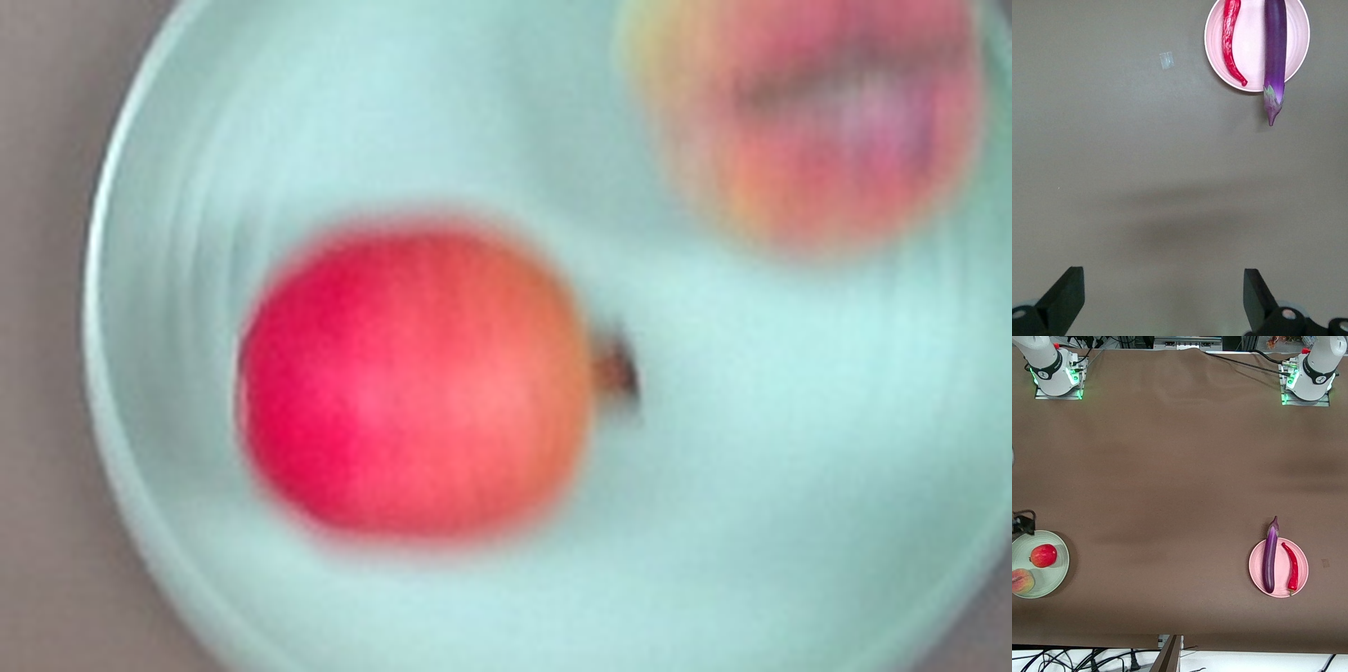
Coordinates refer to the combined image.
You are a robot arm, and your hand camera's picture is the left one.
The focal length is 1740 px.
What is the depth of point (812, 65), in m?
0.35
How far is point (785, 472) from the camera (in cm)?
42.3
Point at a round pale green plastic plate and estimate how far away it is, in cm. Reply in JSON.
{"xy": [332, 634], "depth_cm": 42.7}
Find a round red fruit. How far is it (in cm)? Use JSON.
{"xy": [409, 379], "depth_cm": 36.4}
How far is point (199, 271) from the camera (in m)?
0.42
